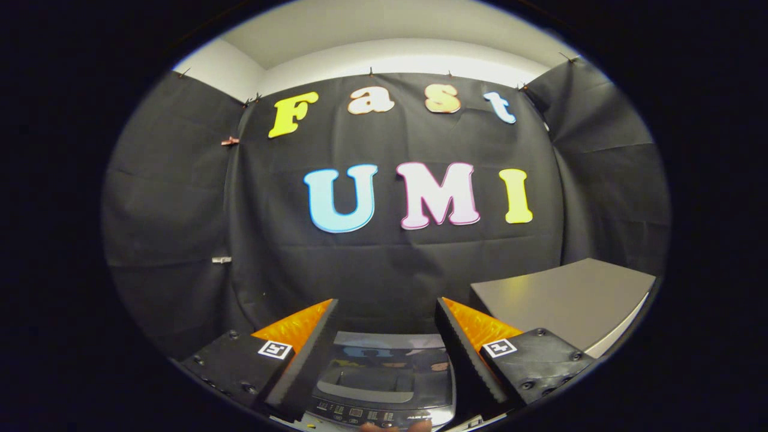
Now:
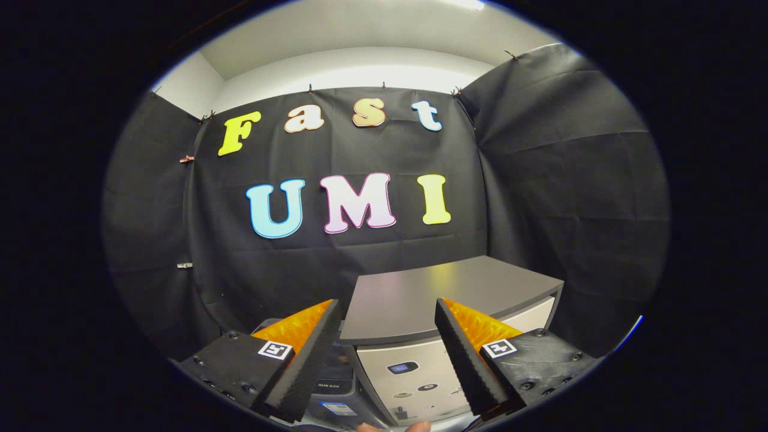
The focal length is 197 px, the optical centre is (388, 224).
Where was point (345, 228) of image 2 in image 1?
[426, 223]
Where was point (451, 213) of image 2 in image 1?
[533, 212]
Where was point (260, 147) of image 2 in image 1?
[320, 129]
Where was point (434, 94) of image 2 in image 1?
[501, 87]
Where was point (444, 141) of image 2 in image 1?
[521, 135]
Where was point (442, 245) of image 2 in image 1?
[523, 246]
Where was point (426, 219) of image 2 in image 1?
[508, 218]
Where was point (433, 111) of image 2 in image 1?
[505, 104]
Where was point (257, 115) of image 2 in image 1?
[313, 96]
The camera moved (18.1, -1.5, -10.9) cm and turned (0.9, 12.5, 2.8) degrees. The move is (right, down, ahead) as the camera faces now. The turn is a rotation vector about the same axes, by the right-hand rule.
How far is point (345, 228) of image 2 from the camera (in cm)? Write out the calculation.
Same point in image 1: (426, 223)
Lens distortion: small
Corrected for the turn = (426, 223) rotated by (-0.9, -12.5, -2.8) degrees = (383, 225)
Shift in x = 383 - 345 = 38 px
Pixels from centre = 383 - 388 = -5 px
Depth = (focal length * move right - pixels from centre * move ahead) / shift = (197 * 18.1 - (-5) * (-10.9)) / 38 = (3565.7 - 54.5) / 38 = 3511.2 / 38 = 92.4 cm
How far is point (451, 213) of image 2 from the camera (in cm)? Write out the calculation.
Same point in image 1: (533, 212)
Lens distortion: too large to triangulate
Depth by eye: about 101.5 cm
